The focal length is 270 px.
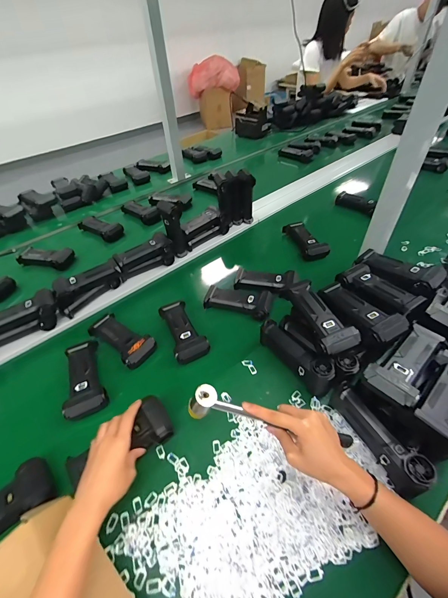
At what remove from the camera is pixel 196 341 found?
56.4 centimetres

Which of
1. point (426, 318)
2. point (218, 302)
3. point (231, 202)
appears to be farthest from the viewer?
point (231, 202)

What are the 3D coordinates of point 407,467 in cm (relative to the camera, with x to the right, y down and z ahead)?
(23.4, 21.5, 34.8)

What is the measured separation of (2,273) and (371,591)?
1.05m

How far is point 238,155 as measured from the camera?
63.36 inches

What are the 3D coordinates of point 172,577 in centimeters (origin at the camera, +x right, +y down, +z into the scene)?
(-6.4, 34.8, 34.1)

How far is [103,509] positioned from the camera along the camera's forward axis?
12.84 inches

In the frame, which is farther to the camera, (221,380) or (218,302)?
(218,302)

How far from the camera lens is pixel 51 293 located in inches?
24.98

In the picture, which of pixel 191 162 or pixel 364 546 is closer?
pixel 364 546

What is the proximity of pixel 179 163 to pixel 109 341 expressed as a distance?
2.779 ft

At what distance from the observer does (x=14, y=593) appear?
1.020ft

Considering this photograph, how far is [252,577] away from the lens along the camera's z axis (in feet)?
1.10

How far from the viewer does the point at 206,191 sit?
1136 mm

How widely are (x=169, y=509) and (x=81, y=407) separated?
0.23 meters

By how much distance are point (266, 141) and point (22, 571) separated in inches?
73.47

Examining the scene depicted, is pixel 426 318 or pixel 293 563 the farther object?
pixel 426 318

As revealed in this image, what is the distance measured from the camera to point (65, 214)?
1052mm

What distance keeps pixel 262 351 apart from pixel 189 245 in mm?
397

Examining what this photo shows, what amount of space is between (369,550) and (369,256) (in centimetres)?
50.2

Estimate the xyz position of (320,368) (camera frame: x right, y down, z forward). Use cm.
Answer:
(16.1, 11.5, 45.3)

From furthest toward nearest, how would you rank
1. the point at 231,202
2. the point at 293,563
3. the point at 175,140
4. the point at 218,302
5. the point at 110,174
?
the point at 110,174 > the point at 175,140 > the point at 231,202 > the point at 218,302 > the point at 293,563

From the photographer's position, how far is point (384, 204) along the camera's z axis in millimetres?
573
